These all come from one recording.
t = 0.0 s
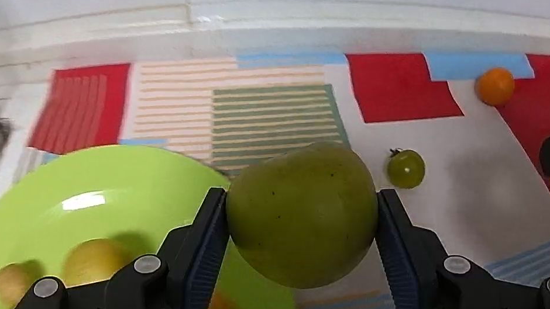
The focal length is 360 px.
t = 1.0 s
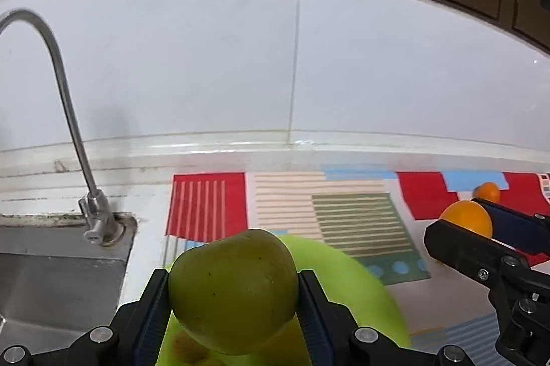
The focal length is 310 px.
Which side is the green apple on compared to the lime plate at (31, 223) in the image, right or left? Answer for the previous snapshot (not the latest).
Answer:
right
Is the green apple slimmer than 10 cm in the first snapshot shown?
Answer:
Yes
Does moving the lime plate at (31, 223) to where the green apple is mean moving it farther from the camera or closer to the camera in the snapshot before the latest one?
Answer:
closer
